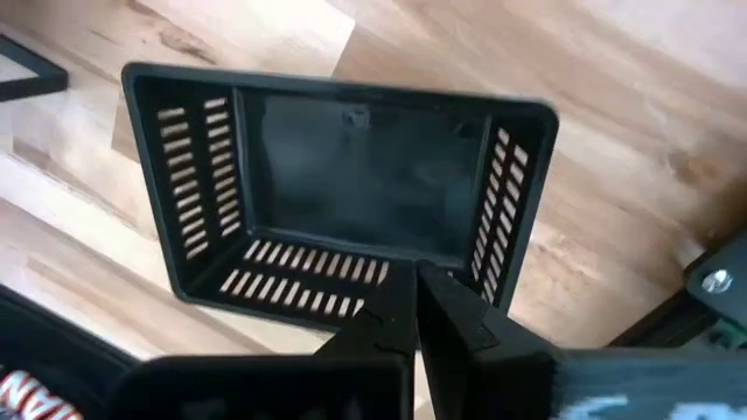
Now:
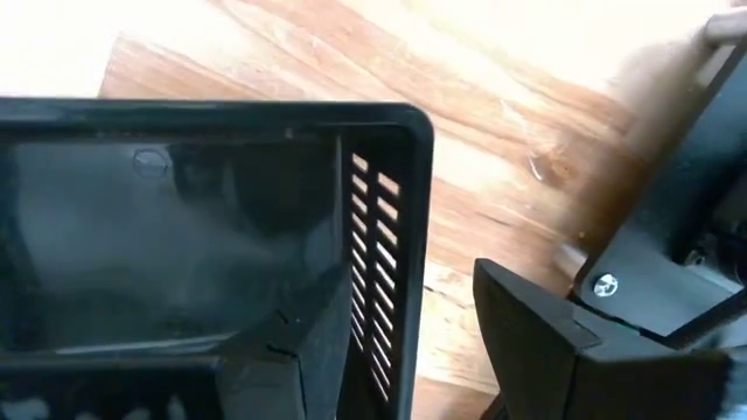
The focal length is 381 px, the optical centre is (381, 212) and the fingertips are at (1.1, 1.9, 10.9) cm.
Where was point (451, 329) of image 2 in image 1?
[555, 288]
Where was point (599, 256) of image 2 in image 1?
[714, 252]
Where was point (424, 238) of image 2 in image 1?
[538, 202]
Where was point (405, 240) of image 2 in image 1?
[523, 200]
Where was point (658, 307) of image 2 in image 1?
out of view
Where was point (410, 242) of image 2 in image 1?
[527, 202]
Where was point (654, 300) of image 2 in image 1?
out of view
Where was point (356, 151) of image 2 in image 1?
[503, 126]
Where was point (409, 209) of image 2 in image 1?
[532, 175]
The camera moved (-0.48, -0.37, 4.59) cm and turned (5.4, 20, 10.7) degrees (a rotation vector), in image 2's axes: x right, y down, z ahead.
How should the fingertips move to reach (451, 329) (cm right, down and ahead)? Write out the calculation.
Same point in image 1: (555, 288)
Lens distortion: small
Corrected for the turn = (555, 288) rotated by (-5.4, -20, -10.7) degrees = (427, 298)
Shift in y = 298 - 329 = -31 px
Pixels from centre = 298 - 212 = 86 px
Depth = (focal length * move down - pixels from centre * move ahead) / shift = (381 * (-0.37) - 86 * 4.59) / (-31) = (-140.97 - 394.74) / (-31) = -535.71 / (-31) = 17.3 cm
Right of the camera = (x - centre x) * depth / focal length = (451 - 381) * 17.3 / 381 = 3.2 cm
Down from the camera = (y - centre y) * depth / focal length = (329 - 212) * 17.3 / 381 = 5.3 cm
Offset = (right, down, depth) - fingertips = (3.2, 5.3, 17.3) - (1.1, 1.9, 10.9) = (2.1, 3.4, 6.4) cm
Between the fingers? no
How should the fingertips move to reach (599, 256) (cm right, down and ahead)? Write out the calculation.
Same point in image 1: (714, 252)
Lens distortion: small
Corrected for the turn = (714, 252) rotated by (-5.4, -20, -10.7) degrees = (534, 237)
Shift in x = 534 - 599 = -65 px
Pixels from centre = 534 - 381 = 153 px
Depth = (focal length * move right - pixels from centre * move ahead) / shift = (381 * (-0.48) - 153 * 4.59) / (-65) = (-182.88 - 702.27) / (-65) = -885.15 / (-65) = 13.6 cm
Right of the camera = (x - centre x) * depth / focal length = (599 - 381) * 13.6 / 381 = 7.8 cm
Down from the camera = (y - centre y) * depth / focal length = (256 - 212) * 13.6 / 381 = 1.6 cm
Offset = (right, down, depth) - fingertips = (7.8, 1.6, 13.6) - (1.1, 1.9, 10.9) = (6.7, -0.3, 2.7) cm
Between the fingers? no
